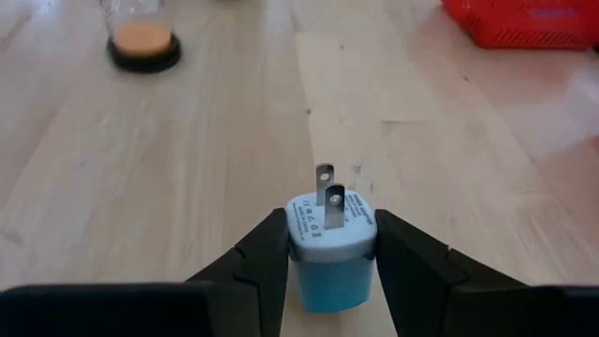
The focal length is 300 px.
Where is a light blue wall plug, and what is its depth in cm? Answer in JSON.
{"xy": [328, 245], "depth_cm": 8.8}
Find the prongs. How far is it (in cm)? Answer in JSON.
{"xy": [328, 198], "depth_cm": 9.9}
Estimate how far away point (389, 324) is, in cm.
11.9
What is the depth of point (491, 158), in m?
0.184
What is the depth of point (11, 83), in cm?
17.1
